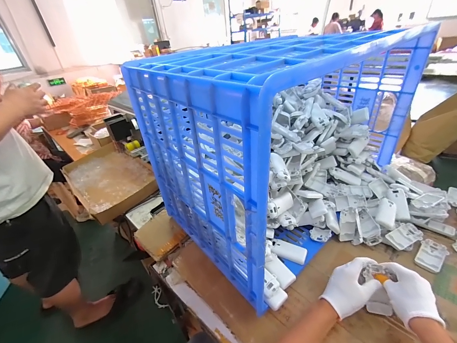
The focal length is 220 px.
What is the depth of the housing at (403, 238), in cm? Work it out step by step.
Opposite edges: (392, 246), (416, 226)
True span ≈ 8.2 cm
Apparent span = √((416 − 392)² + (246 − 226)²) = 31 px
Depth = focal length × true span / apparent span = 220 × 8.2 / 31 = 58.2 cm
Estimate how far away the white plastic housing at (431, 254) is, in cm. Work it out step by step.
Opposite edges: (420, 242), (449, 255)
True span ≈ 7.6 cm
Apparent span = √((449 − 420)² + (255 − 242)²) = 32 px
Depth = focal length × true span / apparent span = 220 × 7.6 / 32 = 52.2 cm
